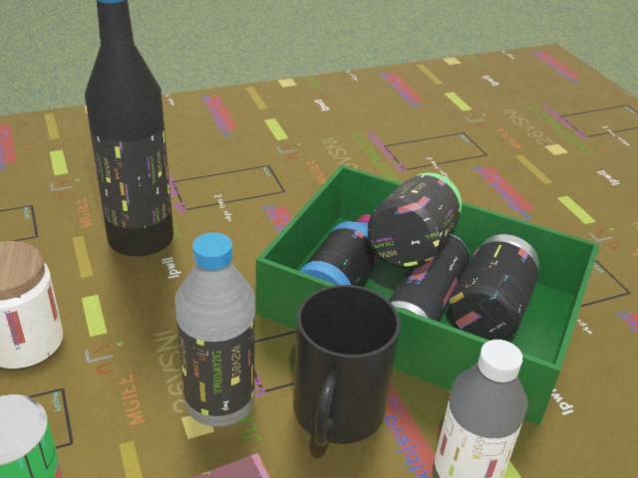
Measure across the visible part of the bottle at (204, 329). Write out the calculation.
True size ≈ 6.3 cm
Endpoints: (177, 331), (254, 327)
Size in pixels = √((254 − 177)² + (331 − 327)²) = 77 px
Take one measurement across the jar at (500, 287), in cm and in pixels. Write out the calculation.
True size ≈ 6.8 cm
Endpoints: (464, 273), (529, 299)
Size in pixels = √((529 − 464)² + (299 − 273)²) = 70 px
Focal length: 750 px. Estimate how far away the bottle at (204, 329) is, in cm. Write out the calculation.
Distance from the camera = focal length × true size ÷ size in pixels = 750 × 6.3 ÷ 77 = 61.4 cm
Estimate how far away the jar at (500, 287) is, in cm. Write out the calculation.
Distance from the camera = focal length × true size ÷ size in pixels = 750 × 6.8 ÷ 70 = 72.9 cm
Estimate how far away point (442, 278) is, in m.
0.765
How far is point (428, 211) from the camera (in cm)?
71.5
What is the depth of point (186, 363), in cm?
63.1
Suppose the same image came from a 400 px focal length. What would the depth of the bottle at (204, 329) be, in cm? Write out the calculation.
Distance from the camera = focal length × true size ÷ size in pixels = 400 × 6.3 ÷ 77 = 32.7 cm
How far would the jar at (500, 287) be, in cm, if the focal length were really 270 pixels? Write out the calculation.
Distance from the camera = focal length × true size ÷ size in pixels = 270 × 6.8 ÷ 70 = 26.2 cm
